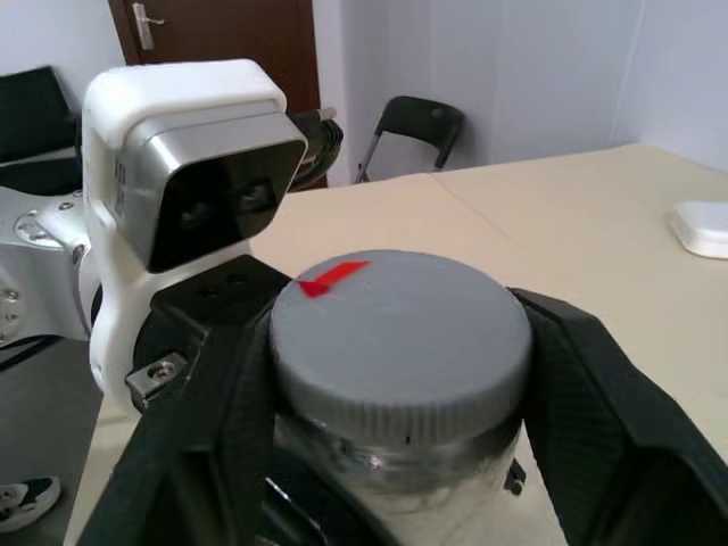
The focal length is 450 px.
Okay, pixel 702,448 versus pixel 458,510: which one's closer to the camera? pixel 702,448
Less than 20cm from the camera: is that where the round grey lid near 400,324 is? yes
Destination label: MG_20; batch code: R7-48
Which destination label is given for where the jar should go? MG_20
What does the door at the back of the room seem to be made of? Dark brown wood
What distance is there between pixel 700,265 and the round grey lid near 400,324? (in cm) 45.4
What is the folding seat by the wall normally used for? Sitting on
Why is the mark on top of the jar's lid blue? It isn't blue, it's red.
